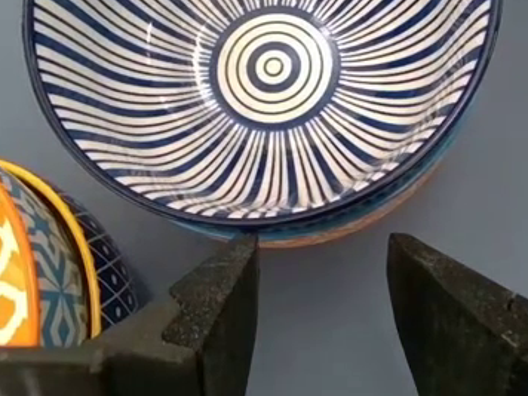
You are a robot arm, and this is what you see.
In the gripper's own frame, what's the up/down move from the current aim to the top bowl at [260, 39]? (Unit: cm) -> 3.9 centimetres up.
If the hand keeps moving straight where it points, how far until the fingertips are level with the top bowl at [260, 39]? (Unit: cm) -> ~7.9 centimetres.
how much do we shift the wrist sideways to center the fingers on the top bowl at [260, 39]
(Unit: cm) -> 1.8 centimetres to the left.
